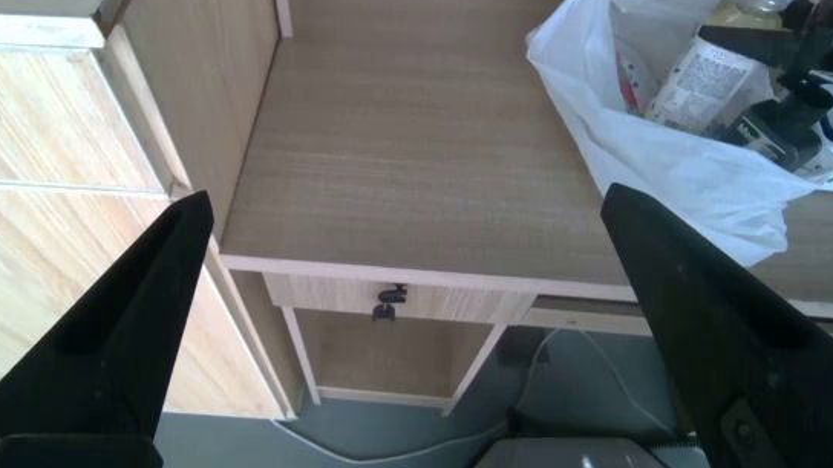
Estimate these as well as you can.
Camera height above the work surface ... 418mm
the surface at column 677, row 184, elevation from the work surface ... 67mm
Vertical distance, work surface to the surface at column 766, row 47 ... 145mm
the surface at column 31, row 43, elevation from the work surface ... 239mm
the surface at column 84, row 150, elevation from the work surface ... 151mm
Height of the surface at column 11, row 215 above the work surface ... 58mm
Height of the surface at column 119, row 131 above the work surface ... 174mm
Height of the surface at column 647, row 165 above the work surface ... 67mm
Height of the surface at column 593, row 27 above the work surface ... 63mm
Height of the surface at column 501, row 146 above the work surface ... 0mm
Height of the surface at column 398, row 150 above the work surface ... 0mm
